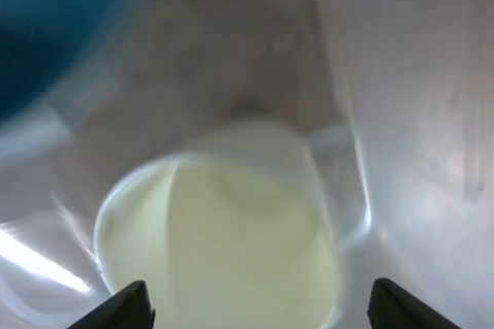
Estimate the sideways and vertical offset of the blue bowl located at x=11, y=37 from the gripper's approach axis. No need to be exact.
Left by 0.12 m / up by 0.06 m.
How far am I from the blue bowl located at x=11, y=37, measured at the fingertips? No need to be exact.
Roughly 0.17 m.
